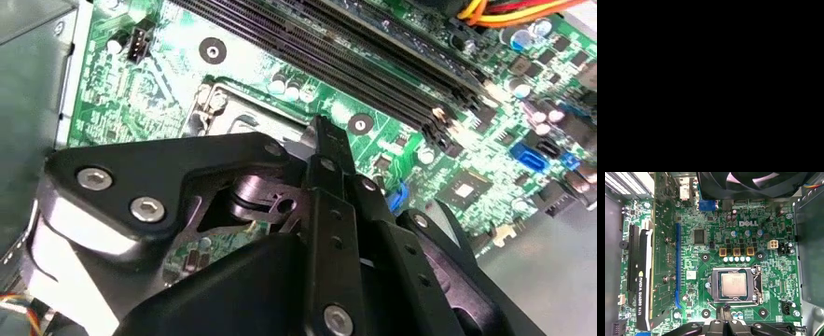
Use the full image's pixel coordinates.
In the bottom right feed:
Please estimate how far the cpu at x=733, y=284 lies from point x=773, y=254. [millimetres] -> 69
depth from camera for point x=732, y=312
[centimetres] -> 17.8
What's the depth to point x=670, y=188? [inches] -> 6.3
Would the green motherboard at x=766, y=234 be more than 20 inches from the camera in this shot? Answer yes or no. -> No
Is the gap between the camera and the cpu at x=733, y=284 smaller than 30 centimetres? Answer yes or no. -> Yes
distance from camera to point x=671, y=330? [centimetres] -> 17.8
